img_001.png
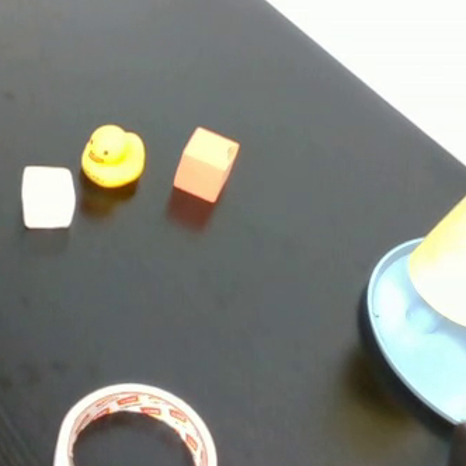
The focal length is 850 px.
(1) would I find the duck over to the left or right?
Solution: Left
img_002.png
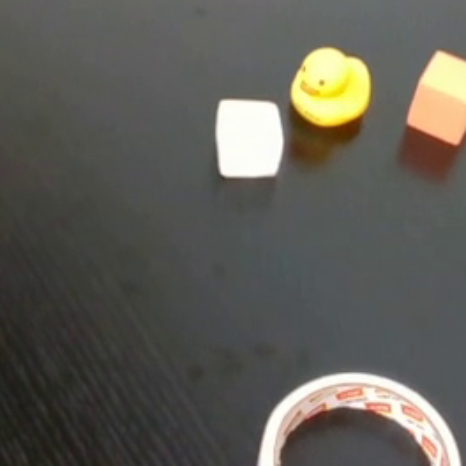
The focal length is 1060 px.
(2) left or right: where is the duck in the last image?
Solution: Right
